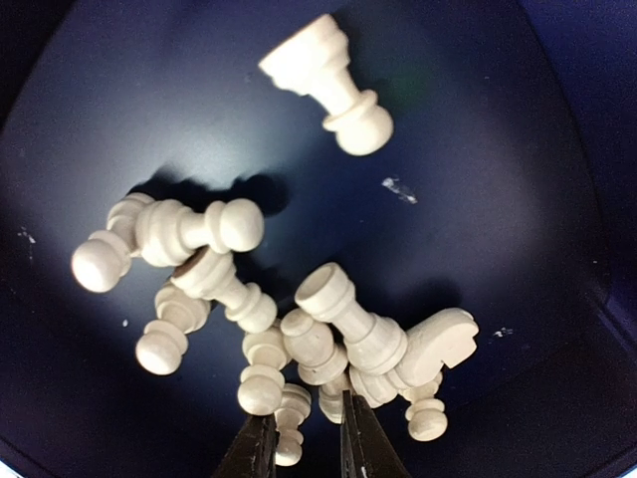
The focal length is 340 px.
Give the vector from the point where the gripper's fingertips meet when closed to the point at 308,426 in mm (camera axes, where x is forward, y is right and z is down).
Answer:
(33, -1, 25)

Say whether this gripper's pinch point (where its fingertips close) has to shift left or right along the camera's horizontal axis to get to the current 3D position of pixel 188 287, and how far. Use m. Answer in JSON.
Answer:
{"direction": "left", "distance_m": 0.028}

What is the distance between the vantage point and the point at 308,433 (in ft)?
0.422

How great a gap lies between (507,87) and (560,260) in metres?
0.056

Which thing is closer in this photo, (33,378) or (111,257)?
(111,257)

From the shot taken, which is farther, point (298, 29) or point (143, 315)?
point (143, 315)

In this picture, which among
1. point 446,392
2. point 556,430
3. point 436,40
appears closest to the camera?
point 436,40

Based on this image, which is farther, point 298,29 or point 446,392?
point 446,392

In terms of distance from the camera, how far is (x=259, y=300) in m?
0.085

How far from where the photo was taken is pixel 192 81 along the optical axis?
2.64 inches

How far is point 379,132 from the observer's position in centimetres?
6.4

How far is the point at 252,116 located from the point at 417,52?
39 millimetres

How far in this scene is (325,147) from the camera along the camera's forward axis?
7.4 cm

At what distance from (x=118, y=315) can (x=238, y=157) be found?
7.0cm

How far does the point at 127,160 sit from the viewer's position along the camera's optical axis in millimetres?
76

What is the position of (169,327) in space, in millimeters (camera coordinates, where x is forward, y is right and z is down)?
(78, -35, 22)

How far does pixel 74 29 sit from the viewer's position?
0.193 ft

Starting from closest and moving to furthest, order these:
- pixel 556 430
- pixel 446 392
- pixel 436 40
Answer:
1. pixel 436 40
2. pixel 556 430
3. pixel 446 392

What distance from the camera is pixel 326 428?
0.126m

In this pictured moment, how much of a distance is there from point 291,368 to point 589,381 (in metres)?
0.107

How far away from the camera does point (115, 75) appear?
66mm

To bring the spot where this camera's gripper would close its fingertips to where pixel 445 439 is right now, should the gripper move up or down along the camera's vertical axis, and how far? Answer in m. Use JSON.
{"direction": "down", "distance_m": 0.026}

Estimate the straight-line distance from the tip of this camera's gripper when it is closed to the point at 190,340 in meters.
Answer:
0.045

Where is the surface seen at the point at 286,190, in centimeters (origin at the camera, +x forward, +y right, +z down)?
(7.9, -0.6, -1.1)

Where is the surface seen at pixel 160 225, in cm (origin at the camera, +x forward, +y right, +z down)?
(7.0, -3.3, -0.3)

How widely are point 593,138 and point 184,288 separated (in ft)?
0.355

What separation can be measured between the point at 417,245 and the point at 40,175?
10.9 cm
